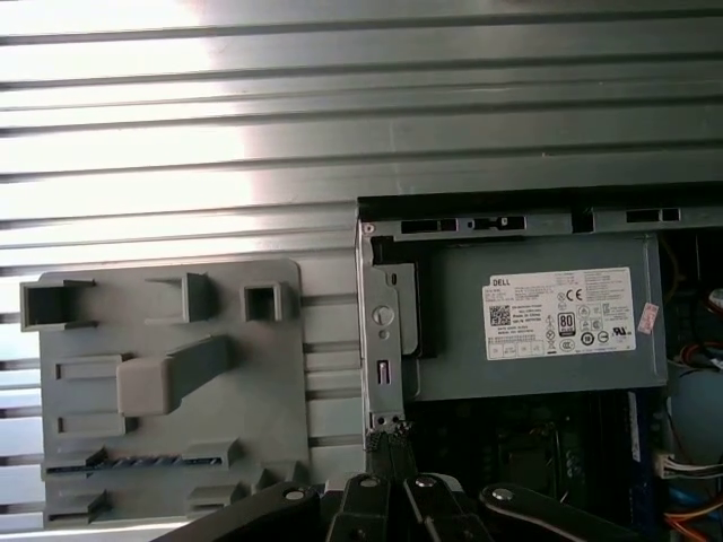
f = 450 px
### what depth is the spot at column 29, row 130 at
The depth is 383 mm.

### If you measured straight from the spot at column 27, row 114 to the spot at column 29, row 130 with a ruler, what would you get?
Around 14 mm, point to point.

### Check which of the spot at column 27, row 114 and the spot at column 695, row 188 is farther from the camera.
The spot at column 27, row 114 is further away.

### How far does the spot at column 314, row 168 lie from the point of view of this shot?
It's about 384 mm away.

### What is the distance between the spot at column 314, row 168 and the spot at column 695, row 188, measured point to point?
I'd say 267 mm.

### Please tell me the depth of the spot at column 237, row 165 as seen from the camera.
383 mm.

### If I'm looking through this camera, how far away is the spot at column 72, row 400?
Roughly 367 mm from the viewpoint.

